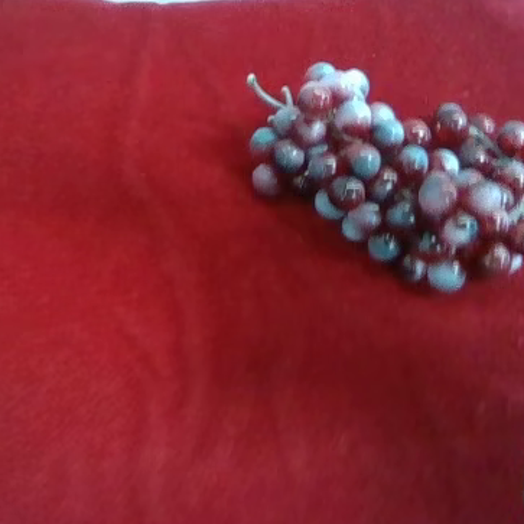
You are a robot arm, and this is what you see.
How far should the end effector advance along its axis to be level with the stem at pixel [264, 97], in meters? Still 0.390 m.
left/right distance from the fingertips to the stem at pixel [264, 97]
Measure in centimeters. 7.0 cm to the right, roughly.
